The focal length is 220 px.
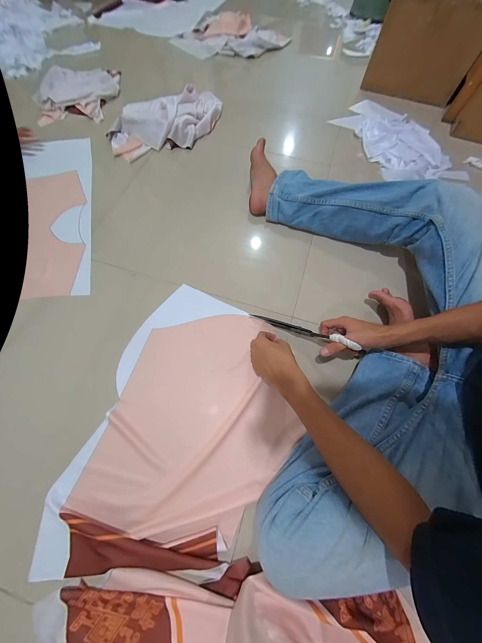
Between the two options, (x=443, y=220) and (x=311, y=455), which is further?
(x=443, y=220)

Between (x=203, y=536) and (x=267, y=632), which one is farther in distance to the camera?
(x=203, y=536)

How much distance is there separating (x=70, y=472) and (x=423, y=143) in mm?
1395

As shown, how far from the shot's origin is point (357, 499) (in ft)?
0.948

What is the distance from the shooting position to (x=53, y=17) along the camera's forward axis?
1.280 m

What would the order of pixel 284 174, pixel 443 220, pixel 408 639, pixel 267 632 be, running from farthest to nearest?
1. pixel 284 174
2. pixel 443 220
3. pixel 408 639
4. pixel 267 632

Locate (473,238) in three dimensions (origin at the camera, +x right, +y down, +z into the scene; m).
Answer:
(0.464, -0.166, 0.448)

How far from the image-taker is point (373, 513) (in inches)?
10.80

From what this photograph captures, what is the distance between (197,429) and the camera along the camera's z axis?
446 mm

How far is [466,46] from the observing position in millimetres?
851

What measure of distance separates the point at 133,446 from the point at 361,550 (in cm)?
39.5

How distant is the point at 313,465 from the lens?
1.141ft

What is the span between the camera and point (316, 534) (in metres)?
0.289

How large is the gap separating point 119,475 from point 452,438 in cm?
56.3

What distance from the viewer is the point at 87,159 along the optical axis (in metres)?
0.751

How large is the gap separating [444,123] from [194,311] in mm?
1258

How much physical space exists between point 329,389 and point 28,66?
1.839 meters

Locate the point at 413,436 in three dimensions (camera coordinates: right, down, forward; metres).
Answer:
(0.272, 0.181, 0.355)

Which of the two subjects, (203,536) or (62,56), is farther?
(62,56)

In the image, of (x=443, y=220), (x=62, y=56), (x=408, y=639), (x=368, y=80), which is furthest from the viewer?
(x=62, y=56)

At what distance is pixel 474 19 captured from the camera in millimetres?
802

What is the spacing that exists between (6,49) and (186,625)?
2225mm

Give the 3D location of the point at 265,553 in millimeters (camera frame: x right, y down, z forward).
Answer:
(32, 298, 289)
